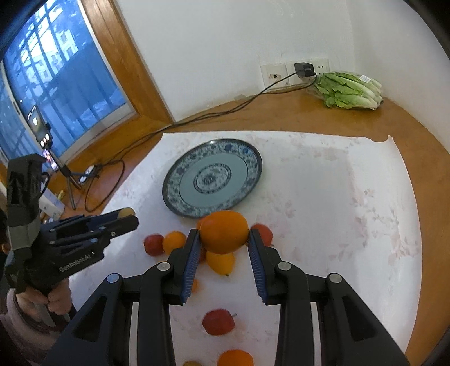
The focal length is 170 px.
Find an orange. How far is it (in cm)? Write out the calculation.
Position in the image: (224, 230)
Endpoints: (199, 232), (248, 232)
Span in pixels = 248 - 199 = 49 px
Real span: about 3.3 cm
Distance from the camera = focal length * real span / span in pixels = 170 * 3.3 / 49 = 11.4 cm
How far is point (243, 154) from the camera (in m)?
0.302
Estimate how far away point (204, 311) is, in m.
0.166
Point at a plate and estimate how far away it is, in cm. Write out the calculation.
Position in the image: (216, 174)
Endpoints: (162, 192), (261, 161)
Span in pixels = sqrt((261 - 162)^2 + (192 - 161)^2) = 104 px
Real span: about 17.4 cm
Distance from the camera = focal length * real span / span in pixels = 170 * 17.4 / 104 = 28.4 cm
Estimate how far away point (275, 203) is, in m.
0.233
